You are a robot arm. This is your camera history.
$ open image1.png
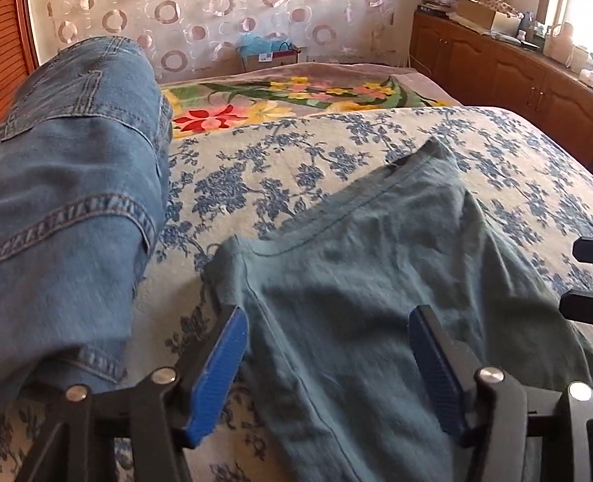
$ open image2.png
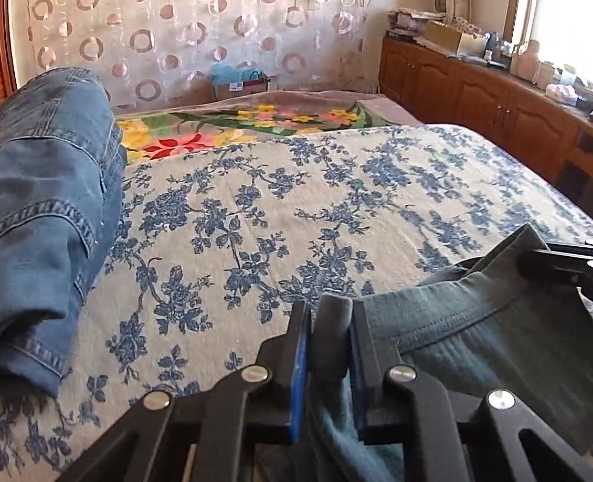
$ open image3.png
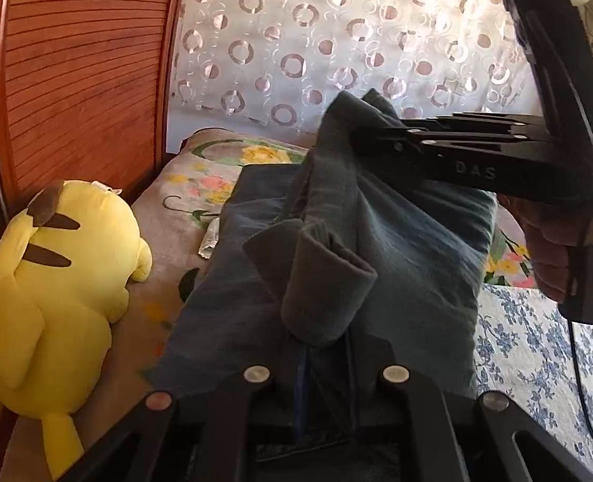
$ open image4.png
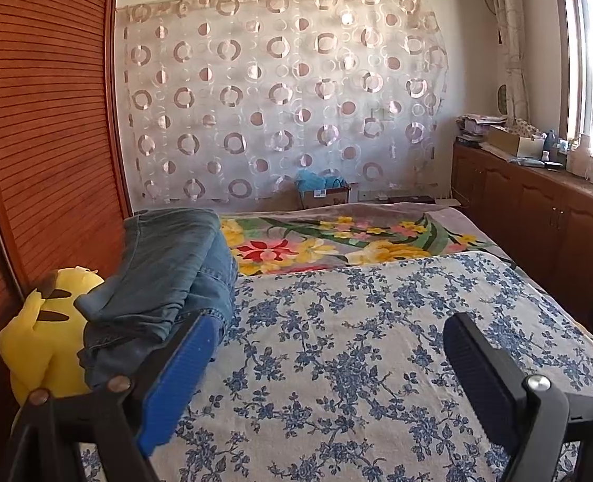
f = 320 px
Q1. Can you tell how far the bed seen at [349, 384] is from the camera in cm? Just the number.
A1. 34.7

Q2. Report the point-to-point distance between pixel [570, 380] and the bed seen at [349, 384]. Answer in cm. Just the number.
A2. 29.3

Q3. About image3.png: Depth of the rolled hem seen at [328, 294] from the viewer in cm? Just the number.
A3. 9.3

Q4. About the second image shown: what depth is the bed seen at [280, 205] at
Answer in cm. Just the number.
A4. 28.9

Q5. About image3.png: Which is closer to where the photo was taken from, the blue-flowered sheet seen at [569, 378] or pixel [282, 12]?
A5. blue-flowered sheet seen at [569, 378]

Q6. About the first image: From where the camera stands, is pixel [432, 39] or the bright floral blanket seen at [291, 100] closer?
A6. bright floral blanket seen at [291, 100]

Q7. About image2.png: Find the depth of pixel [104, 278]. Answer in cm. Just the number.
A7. 21.8

